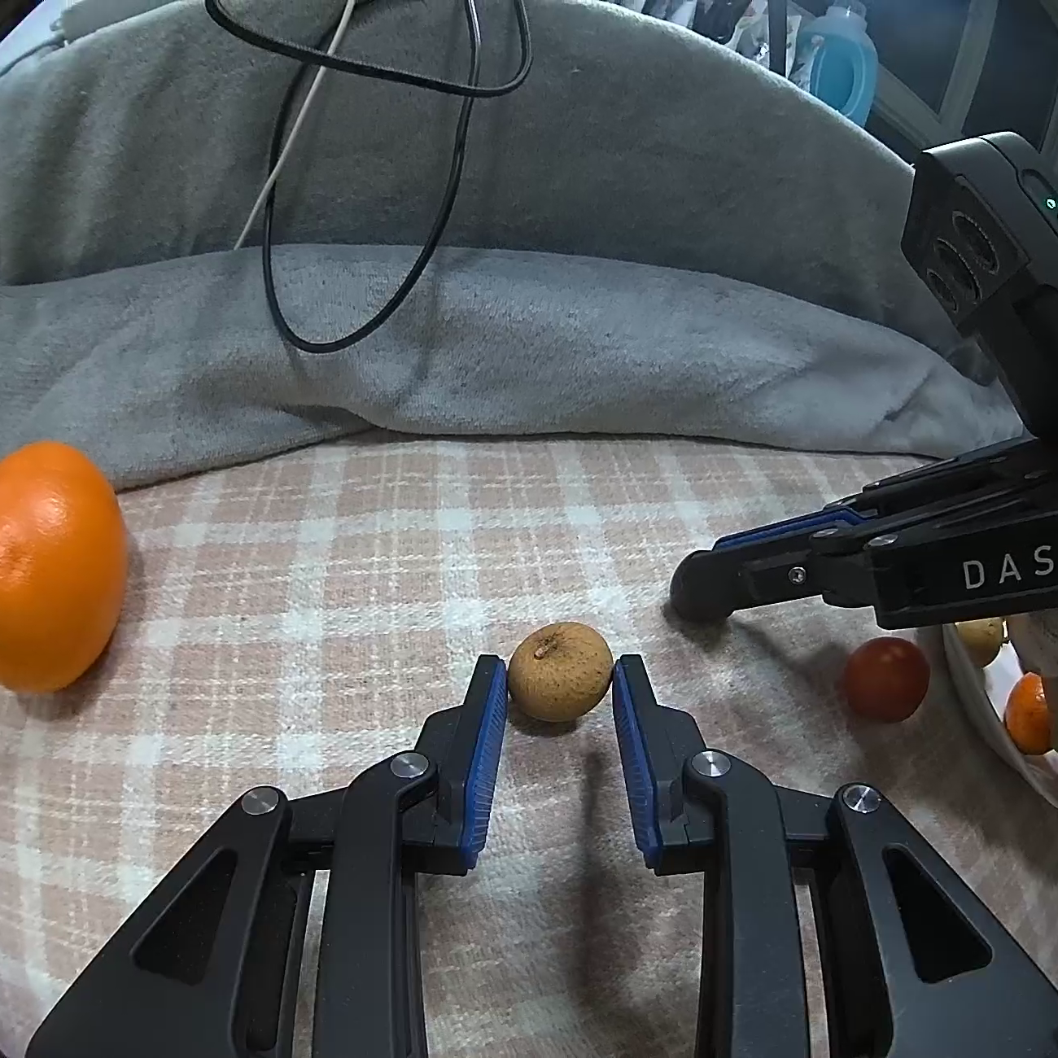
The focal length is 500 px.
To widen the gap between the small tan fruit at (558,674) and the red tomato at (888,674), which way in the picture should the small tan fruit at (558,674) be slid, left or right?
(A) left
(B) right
A

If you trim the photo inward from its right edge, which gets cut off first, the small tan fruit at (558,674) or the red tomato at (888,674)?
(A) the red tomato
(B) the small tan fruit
A

